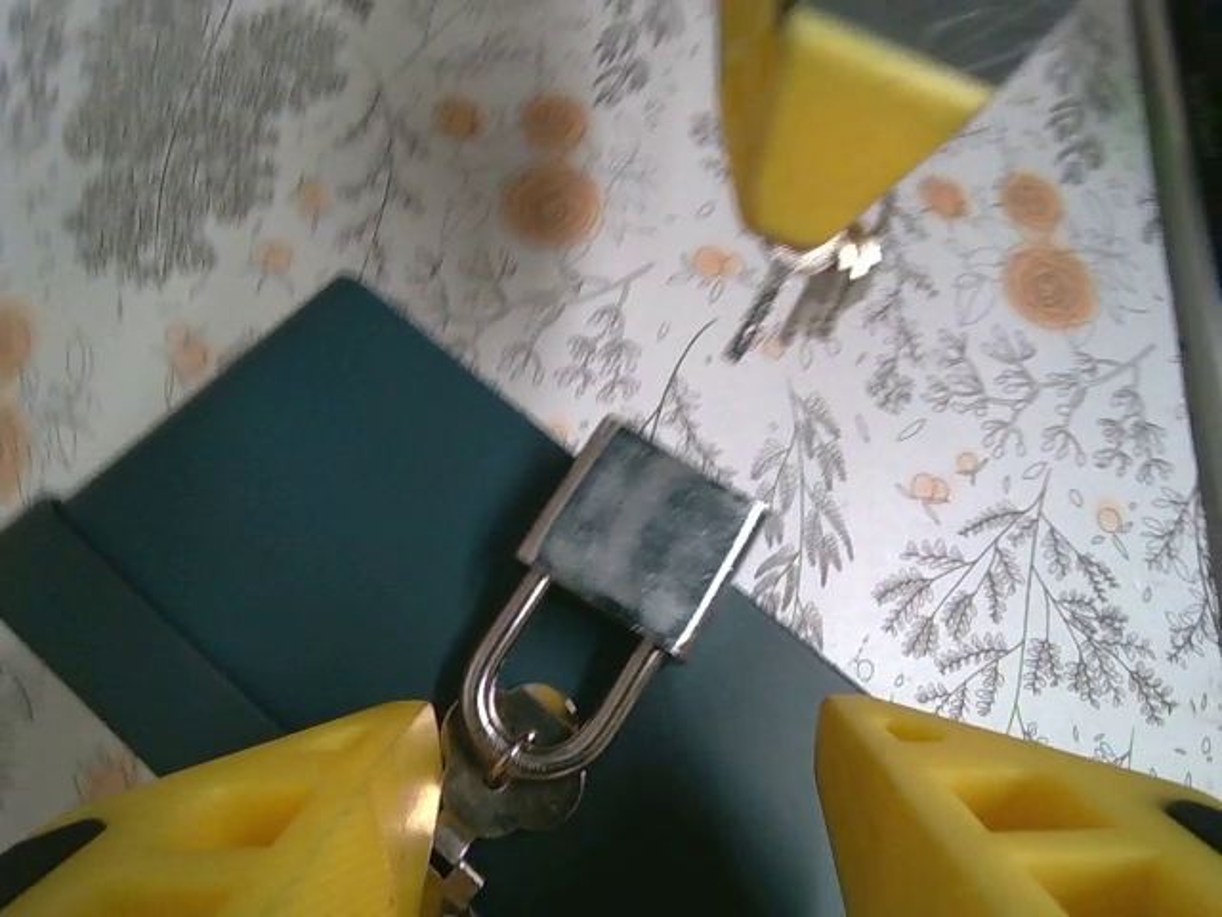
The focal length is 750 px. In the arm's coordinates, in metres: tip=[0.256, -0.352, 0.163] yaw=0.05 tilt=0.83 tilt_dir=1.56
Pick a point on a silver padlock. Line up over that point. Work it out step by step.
Silver padlock: pixel (644, 541)
Where the gripper would land: (627, 733)
Gap right in the picture ≈ 0.002 m
Gap up in the picture ≈ 0.026 m
Picture right, in the arm's axes = (cos(yaw), sin(yaw)) = (cos(0.05), sin(0.05)) = (0.999, 0.050)
Picture up, in the arm's axes = (-sin(yaw), cos(yaw)) = (-0.050, 0.999)
Move = gap right × picture right + gap up × picture up = 0.002 × (0.999, 0.050) + 0.026 × (-0.050, 0.999) = (0.001, 0.026) m
New position = tip + move = (0.256, -0.352) + (0.001, 0.026) = (0.257, -0.326) m
Distance to move = √(0.001² + 0.026²) = 0.026 m
Lined up before the move (within 0.02 m)? 0.026 ≥ 0.02, so no
